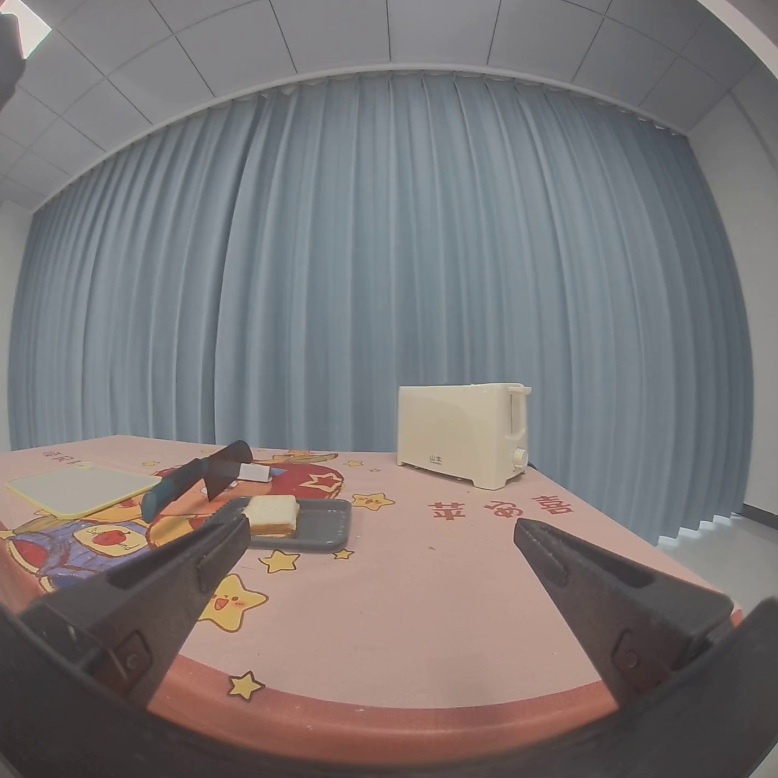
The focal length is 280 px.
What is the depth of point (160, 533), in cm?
23.1
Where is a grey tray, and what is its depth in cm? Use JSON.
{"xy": [324, 520], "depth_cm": 29.9}
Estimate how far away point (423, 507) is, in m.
0.343
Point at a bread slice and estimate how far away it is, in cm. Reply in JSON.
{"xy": [273, 514], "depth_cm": 26.2}
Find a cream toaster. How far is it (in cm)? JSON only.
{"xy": [455, 430], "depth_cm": 43.6}
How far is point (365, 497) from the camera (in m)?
0.380
